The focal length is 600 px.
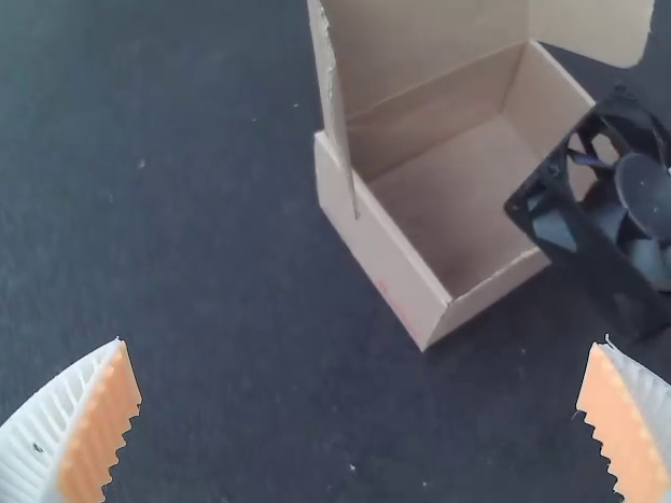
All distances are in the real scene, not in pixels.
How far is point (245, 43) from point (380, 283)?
0.829ft

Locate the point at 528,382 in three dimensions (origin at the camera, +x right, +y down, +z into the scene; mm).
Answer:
(127, 87, 369)

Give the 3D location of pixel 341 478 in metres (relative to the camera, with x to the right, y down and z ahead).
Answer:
(0.003, 0.140, 0.344)

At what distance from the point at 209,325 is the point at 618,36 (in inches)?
12.90

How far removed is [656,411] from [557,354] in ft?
0.989

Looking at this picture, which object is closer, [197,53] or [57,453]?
[57,453]

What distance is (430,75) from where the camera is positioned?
349 millimetres

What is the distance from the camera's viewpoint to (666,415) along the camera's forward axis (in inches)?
3.56

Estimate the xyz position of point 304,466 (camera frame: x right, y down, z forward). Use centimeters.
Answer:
(-2.0, 13.3, 34.6)

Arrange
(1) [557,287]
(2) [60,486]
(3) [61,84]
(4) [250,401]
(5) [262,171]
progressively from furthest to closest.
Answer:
(3) [61,84] > (5) [262,171] > (1) [557,287] > (4) [250,401] > (2) [60,486]

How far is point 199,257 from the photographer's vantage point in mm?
402

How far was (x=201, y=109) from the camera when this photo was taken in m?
0.455

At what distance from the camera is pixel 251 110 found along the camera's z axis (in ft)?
1.491

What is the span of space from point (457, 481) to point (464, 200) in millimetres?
198

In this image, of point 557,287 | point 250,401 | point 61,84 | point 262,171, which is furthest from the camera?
point 61,84

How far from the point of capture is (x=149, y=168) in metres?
0.432

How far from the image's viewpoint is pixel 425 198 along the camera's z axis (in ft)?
1.377

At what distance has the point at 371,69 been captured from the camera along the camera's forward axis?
0.320 meters

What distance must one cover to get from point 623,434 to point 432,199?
330 millimetres

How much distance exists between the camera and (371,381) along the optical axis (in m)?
0.369

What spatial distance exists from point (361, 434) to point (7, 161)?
0.373m

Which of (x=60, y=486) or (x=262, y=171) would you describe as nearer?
(x=60, y=486)

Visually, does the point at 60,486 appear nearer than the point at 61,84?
Yes
